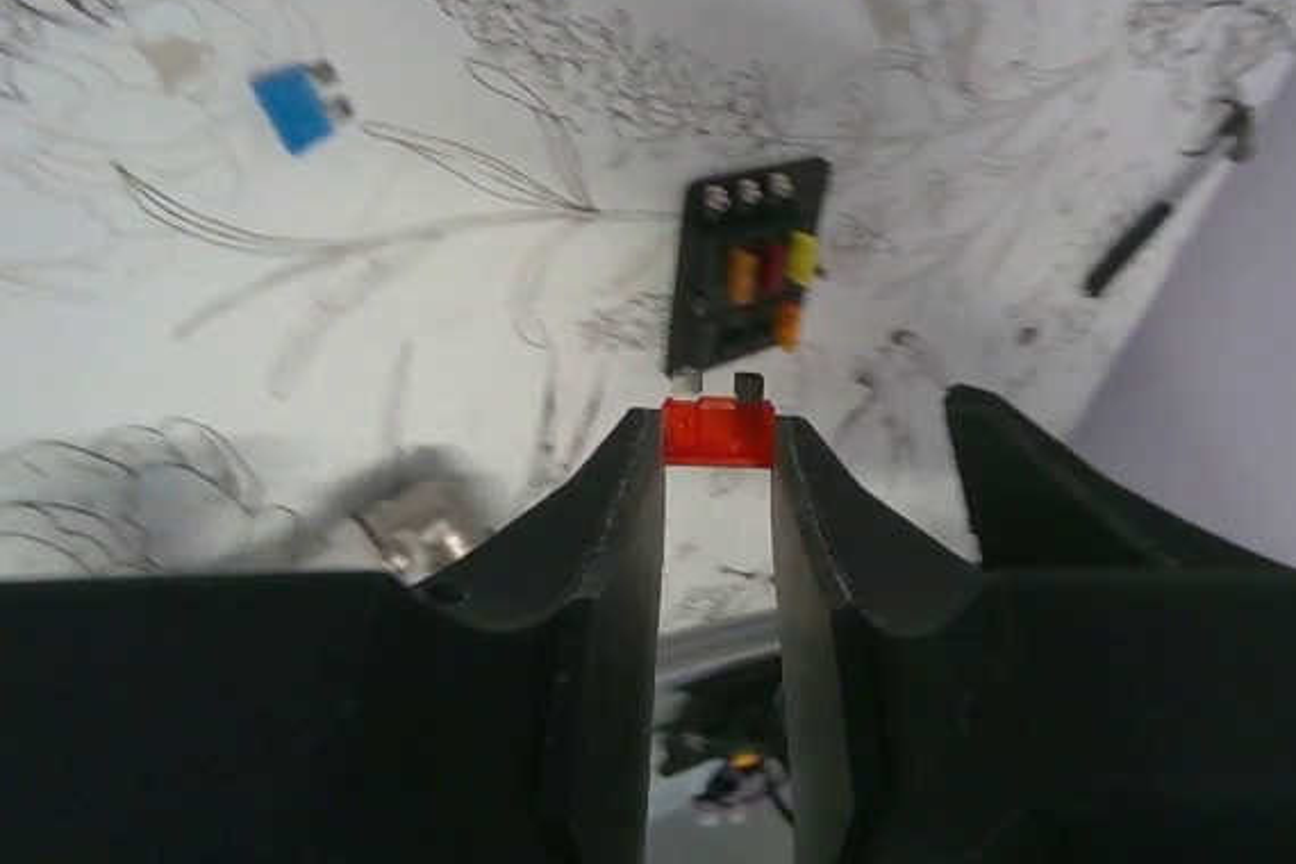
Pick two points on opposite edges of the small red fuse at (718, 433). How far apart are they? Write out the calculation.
Actual size ≈ 1.2 cm
Edge pixels: (717, 468), (720, 397)
Apparent size = sqrt((720 - 717)^2 + (468 - 397)^2) = 71 px
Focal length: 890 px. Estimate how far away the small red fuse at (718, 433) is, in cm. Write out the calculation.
Distance from the camera = focal length * actual size / apparent size = 890 * 1.2 / 71 = 15.0 cm
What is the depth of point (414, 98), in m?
0.238
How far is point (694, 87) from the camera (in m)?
0.295
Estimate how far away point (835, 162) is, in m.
0.361
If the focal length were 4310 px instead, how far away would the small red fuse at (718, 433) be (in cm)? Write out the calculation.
Distance from the camera = focal length * actual size / apparent size = 4310 * 1.2 / 71 = 72.8 cm
